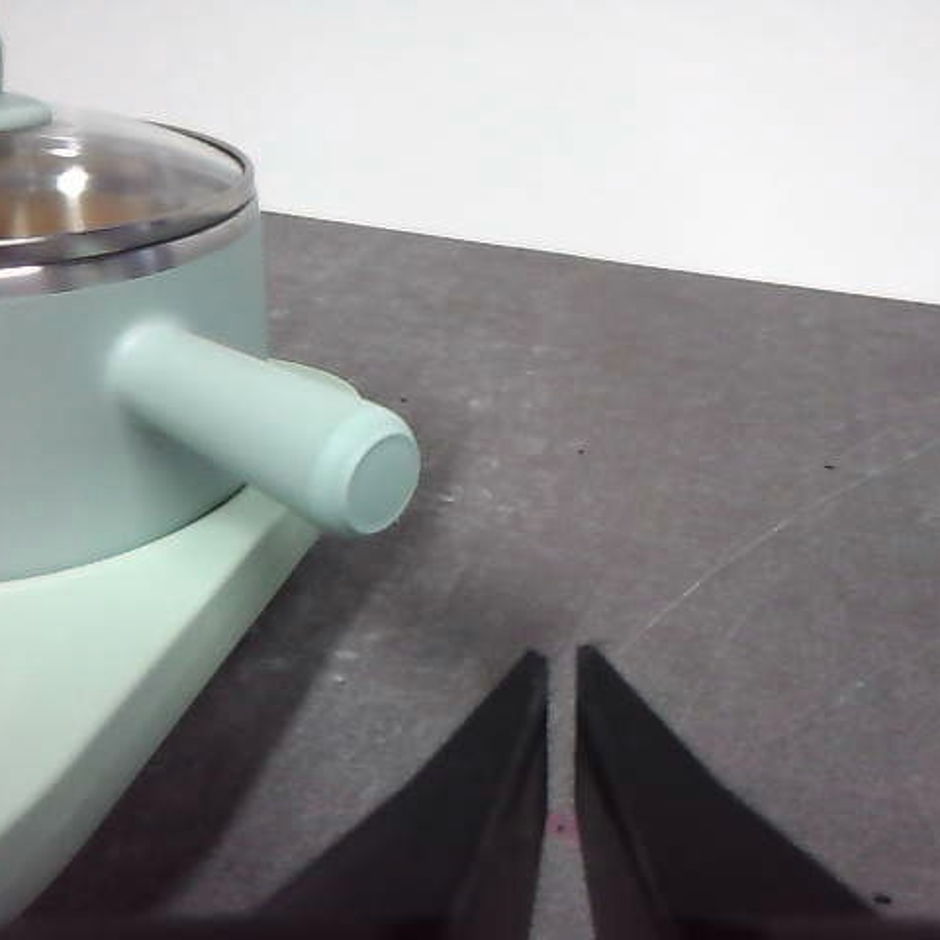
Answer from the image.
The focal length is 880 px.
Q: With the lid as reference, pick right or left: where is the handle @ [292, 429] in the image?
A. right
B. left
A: A
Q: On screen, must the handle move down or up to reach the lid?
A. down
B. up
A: B
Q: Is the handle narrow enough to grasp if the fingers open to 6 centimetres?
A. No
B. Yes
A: B
